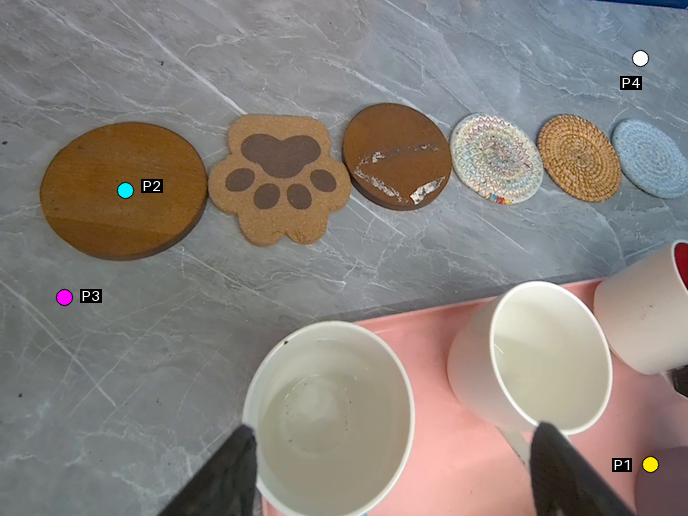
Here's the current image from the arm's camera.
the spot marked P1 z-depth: 0.305 metres
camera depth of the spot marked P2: 0.324 metres
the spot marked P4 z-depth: 0.502 metres
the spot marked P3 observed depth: 0.305 metres
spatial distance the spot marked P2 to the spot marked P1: 0.464 metres
